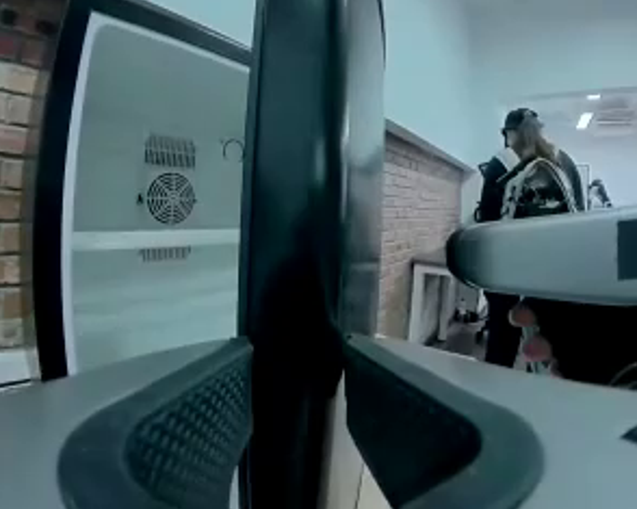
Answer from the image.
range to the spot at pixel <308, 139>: 101 mm
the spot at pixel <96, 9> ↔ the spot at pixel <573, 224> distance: 342 mm
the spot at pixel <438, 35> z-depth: 1797 mm
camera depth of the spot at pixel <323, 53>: 96 mm
